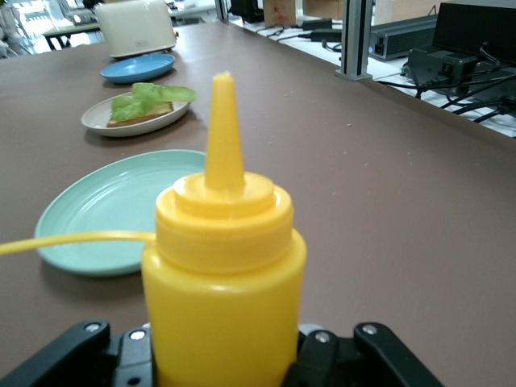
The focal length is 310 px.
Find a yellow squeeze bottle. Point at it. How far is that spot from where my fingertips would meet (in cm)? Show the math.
Where the fingertips would meet: pixel (239, 308), depth ~ 16.4 cm
Yellow squeeze bottle: pixel (222, 266), depth ~ 7.8 cm
Ahead = object depth - fingertip depth = 7.8 - 16.4 = -8.6 cm
Right of the fingertips ~ 0.1 cm
Down from the fingertips ~ -4.2 cm
Distance = sqrt(ahead**2 + right**2 + down**2) = sqrt((-8.6)**2 + 0.1**2 + (-4.2)**2) = 9.6 cm
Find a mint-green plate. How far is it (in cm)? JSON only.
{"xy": [114, 197], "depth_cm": 36.8}
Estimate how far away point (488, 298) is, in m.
0.223
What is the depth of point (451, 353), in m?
0.196
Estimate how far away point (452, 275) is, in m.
0.242
